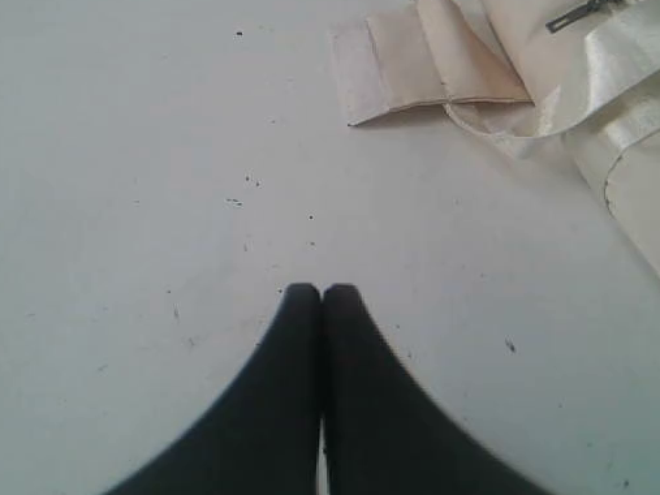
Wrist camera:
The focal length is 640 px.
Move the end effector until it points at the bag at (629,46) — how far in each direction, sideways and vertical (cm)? right 12.7 centimetres, up 2.3 centimetres
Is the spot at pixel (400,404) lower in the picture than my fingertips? yes
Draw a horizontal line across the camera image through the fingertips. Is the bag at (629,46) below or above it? above
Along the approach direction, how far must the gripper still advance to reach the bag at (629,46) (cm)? 16.2 centimetres
